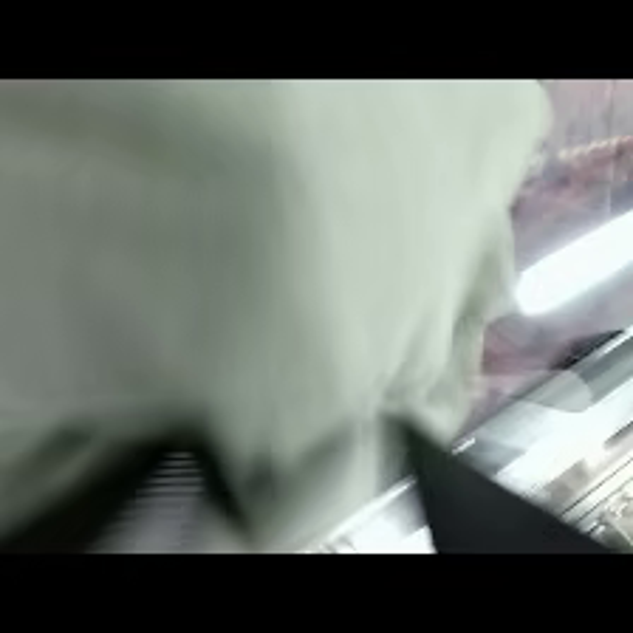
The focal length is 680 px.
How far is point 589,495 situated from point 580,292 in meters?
0.179

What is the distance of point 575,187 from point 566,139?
36mm

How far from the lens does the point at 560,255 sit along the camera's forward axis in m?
0.444

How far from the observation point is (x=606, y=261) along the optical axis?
0.472m

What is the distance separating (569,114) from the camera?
1.296 ft

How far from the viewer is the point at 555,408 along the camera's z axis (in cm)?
49.6

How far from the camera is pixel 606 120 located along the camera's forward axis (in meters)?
0.415

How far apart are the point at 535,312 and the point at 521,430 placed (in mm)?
90

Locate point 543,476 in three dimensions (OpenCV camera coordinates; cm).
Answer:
(18.2, 10.9, 49.7)

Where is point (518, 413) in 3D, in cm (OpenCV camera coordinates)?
(15.9, 6.2, 48.3)

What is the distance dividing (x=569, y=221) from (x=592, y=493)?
0.238 m

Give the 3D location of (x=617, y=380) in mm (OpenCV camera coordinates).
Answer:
(245, 40, 515)

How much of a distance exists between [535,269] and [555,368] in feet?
0.300

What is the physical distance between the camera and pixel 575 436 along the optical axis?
0.500 metres

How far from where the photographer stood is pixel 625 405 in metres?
0.523

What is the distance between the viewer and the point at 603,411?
0.509 m

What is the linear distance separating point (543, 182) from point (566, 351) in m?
0.141

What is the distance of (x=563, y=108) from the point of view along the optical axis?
39.0 centimetres
